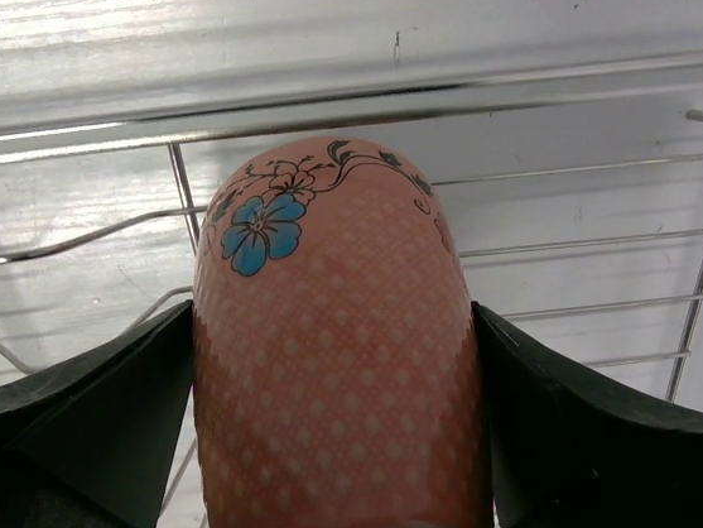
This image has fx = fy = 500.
range to the pink-terracotta mug at [332, 370] (m): 0.091
range to the surface at [625, 9] (m): 0.172
additional distance the surface at [636, 305] beyond the surface at [385, 8] (m): 0.063
closest to lens, the surface at [610, 288] or the surface at [476, 126]: surface at [476, 126]
dist the surface at [610, 288] to the pink-terracotta mug at [332, 370] (m): 0.182
line length the surface at [476, 126] to the surface at [625, 9] (m): 0.064
the surface at [636, 305] → the surface at [385, 8] length (m): 0.173
